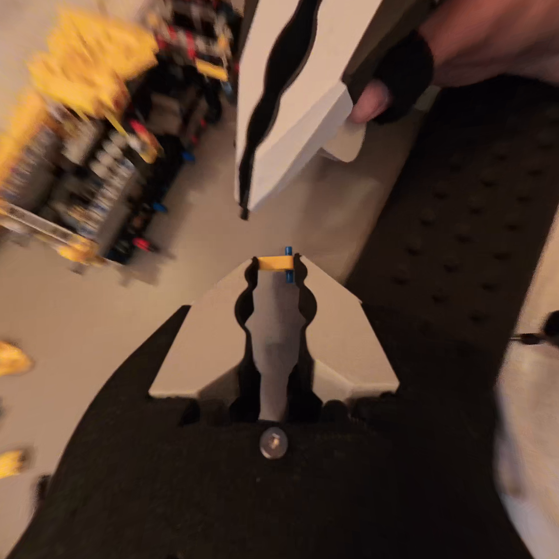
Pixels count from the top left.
Which is closest to the camera between the spot at pixel (297, 256) and the spot at pixel (52, 382)?
Answer: the spot at pixel (297, 256)
I'd like the distance from the camera to the spot at pixel (33, 332). Roughly is fine.
Answer: ~18 cm
From this vantage point, how far off is the spot at pixel (90, 309)? Roughly is fine.
Answer: ~18 cm
depth of the spot at pixel (32, 493)
Roughly is fine.
Answer: ~15 cm
If you measured straight from the spot at pixel (297, 256) to the spot at pixel (116, 331) with a ruler, what would you get? Roughly is fine.
Answer: ~15 cm
